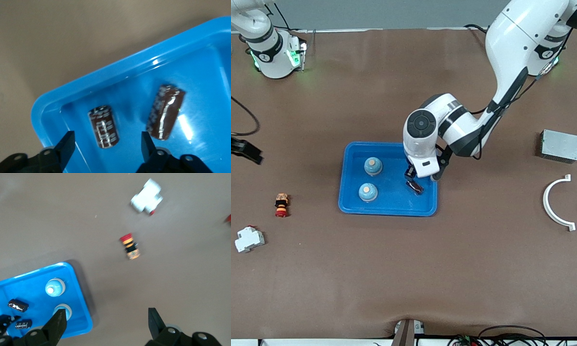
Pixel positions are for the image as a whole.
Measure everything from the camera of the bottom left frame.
<question>The tray at (81, 296) — depth?</question>
<answer>46.5 cm.</answer>
<question>From where this photo was taken, how far away is the capacitors at (18, 306)?</question>
<answer>49.1 cm.</answer>
<question>I'd like to know the distance between the tray at (81, 296) and the capacitors at (18, 306).</question>
<answer>23.8 cm.</answer>
<question>What's your best estimate of how long the capacitors at (18, 306) is?</question>
<answer>6.5 cm.</answer>
